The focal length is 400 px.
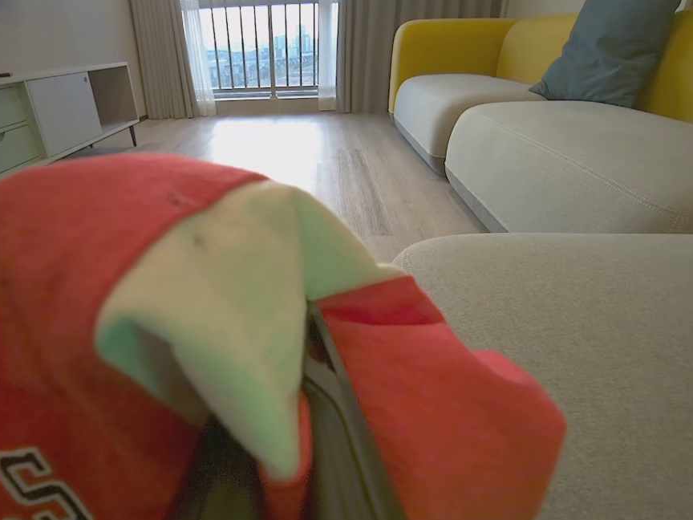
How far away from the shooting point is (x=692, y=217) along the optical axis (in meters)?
0.642

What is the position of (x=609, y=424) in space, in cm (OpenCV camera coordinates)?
(15.9, 10.0, 26.8)

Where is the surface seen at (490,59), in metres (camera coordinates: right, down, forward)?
(0.860, -1.209, 2.507)

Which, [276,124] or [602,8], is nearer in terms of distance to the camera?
[602,8]

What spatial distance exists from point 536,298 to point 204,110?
3523 millimetres

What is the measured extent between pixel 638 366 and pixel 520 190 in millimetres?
824

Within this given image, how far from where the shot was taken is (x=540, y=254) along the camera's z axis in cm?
46.1

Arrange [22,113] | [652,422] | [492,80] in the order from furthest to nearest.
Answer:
[492,80] > [22,113] > [652,422]

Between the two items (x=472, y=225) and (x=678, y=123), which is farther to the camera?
(x=472, y=225)

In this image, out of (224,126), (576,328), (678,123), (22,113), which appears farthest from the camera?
(224,126)

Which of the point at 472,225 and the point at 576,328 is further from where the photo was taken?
the point at 472,225

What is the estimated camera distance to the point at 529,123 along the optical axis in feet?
3.793

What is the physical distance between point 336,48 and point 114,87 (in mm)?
1909

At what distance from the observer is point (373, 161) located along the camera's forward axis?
206.7cm

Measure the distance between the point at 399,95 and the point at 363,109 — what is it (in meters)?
1.020

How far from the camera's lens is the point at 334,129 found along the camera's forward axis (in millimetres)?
2769

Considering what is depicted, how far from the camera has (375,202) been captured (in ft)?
5.166

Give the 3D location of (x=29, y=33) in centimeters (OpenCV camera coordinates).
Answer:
(-166.3, -120.4, 179.9)

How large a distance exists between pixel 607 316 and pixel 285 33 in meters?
3.627

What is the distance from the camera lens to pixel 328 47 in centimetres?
332.3

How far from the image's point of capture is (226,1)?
3111 millimetres

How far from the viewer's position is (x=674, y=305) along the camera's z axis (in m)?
0.367

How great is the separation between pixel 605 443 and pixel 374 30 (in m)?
3.506
